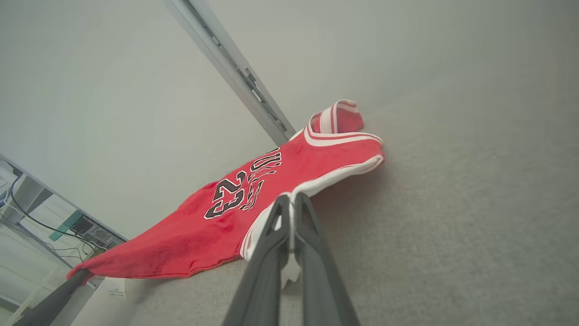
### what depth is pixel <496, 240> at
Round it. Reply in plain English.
Pixel <496, 240> has a depth from the camera of 12 cm.

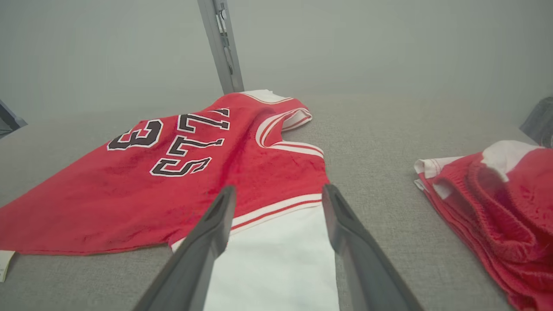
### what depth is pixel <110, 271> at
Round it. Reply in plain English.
Pixel <110, 271> has a depth from the camera of 19 cm.

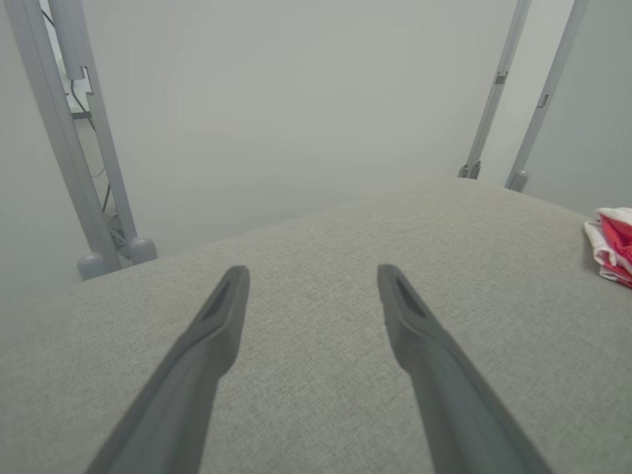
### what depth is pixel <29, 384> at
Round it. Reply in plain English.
Pixel <29, 384> has a depth from the camera of 19 cm.

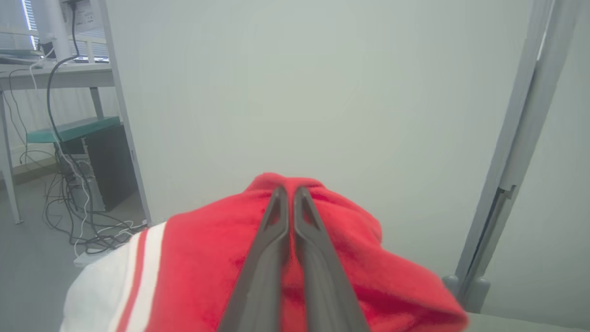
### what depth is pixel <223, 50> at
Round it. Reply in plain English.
Pixel <223, 50> has a depth from the camera of 58 cm.

